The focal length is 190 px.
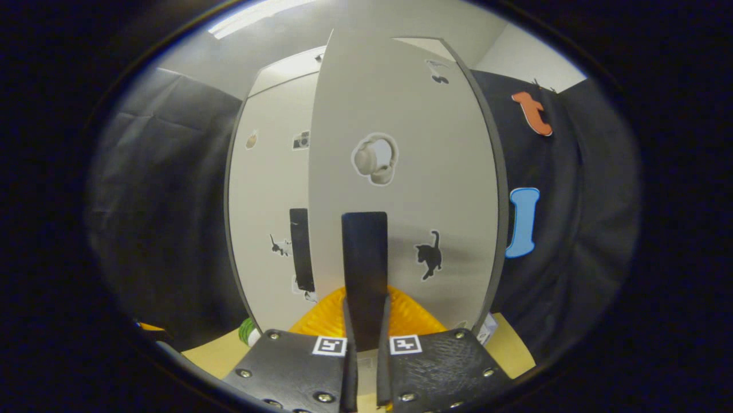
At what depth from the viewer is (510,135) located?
0.487 metres

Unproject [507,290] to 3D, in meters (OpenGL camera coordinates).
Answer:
(0.608, -0.394, -0.558)

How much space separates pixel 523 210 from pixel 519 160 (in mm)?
212

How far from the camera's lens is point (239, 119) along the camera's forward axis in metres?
0.287

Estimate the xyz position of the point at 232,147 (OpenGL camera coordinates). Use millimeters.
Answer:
(-291, 155, -292)

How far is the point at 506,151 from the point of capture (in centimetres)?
50.4

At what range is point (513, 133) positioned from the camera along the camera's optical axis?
1.576ft

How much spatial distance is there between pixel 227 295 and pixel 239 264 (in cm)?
72.3

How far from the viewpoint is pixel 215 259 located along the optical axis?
0.682 m

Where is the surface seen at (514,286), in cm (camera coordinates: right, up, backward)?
(63.7, -37.2, -54.2)

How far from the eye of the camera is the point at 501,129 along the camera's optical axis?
0.498 m

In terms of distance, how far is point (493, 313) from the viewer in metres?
0.600

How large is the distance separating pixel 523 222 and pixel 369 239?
0.699 meters

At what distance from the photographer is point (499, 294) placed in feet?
1.880

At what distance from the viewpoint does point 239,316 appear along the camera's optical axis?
0.658m
